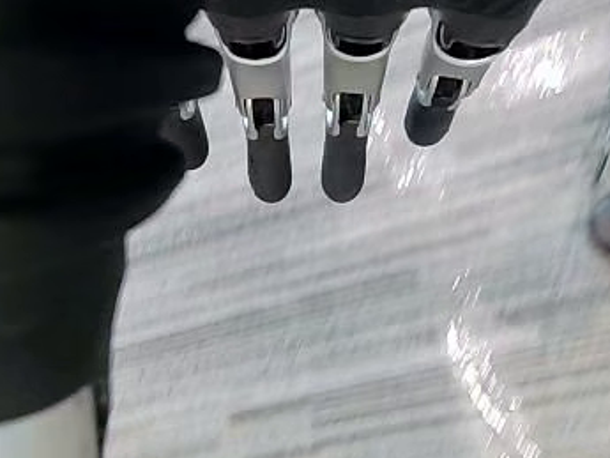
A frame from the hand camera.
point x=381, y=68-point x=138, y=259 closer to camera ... point x=381, y=68
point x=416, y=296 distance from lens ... 54 cm
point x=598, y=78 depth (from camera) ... 49 cm
